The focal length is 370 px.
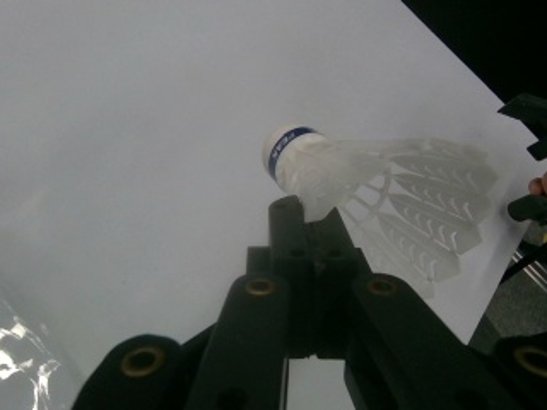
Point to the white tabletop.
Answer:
(113,128)

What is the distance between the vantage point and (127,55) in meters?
0.325

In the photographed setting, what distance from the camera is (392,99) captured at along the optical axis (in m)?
0.428

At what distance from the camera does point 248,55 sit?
37.5 cm

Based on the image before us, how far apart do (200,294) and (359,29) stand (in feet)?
1.192

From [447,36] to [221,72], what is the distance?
0.375 metres

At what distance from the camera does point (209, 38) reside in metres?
0.364

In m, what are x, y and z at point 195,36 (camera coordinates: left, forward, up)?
(0.076, 0.359, 0.164)

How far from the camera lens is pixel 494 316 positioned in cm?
129.7

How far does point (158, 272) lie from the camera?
275mm

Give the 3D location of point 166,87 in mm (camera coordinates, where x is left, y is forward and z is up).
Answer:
(96, 329, 105)

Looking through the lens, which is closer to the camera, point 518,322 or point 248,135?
point 248,135

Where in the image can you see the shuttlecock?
(378, 193)

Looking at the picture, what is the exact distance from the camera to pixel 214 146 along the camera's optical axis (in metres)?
0.327

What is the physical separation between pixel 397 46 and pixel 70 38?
1.195ft

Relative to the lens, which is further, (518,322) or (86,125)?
(518,322)

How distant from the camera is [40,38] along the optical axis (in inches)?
11.84

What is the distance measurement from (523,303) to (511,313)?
0.077 metres
